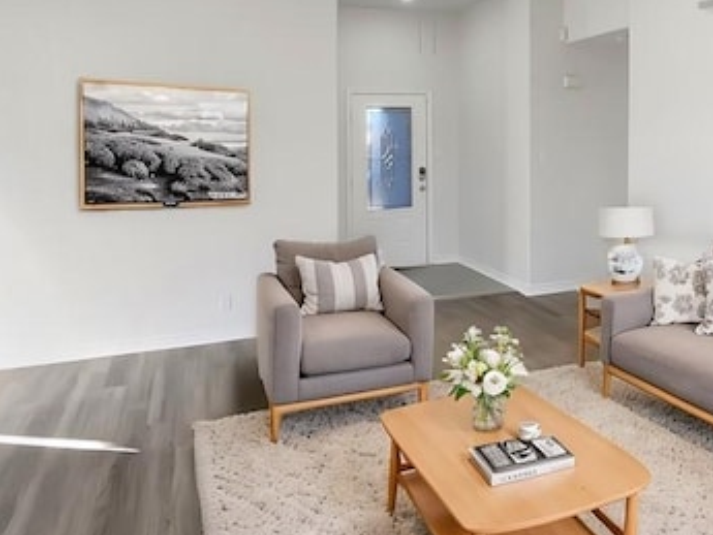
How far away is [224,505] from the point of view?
2.70m

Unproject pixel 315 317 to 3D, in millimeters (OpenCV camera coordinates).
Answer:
(-217, 271, 3670)

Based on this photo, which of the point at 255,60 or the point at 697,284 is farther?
the point at 255,60

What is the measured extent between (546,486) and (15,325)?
12.7 feet

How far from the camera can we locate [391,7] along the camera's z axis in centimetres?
687

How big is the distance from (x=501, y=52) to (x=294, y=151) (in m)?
2.60

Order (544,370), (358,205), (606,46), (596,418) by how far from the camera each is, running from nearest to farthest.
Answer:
(596,418) → (544,370) → (606,46) → (358,205)

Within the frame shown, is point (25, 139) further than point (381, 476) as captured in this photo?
Yes

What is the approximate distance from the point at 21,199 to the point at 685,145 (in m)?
4.53

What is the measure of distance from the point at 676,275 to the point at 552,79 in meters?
2.92

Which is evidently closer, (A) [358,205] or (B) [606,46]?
(B) [606,46]

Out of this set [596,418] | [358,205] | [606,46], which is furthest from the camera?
[358,205]

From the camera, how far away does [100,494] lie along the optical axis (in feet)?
9.40

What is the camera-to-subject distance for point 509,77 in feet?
19.7

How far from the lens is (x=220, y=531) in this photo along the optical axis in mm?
2520

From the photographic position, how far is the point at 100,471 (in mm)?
3065

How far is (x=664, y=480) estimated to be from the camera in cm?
267

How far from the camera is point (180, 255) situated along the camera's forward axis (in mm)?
4823

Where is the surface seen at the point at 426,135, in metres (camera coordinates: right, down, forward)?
(0.85, -1.57, 7.35)

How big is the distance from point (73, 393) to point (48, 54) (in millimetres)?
2223

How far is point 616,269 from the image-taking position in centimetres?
401

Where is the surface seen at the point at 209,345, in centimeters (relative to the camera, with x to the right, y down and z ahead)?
(-105, 56, 488)

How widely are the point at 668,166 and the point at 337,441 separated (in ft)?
9.95
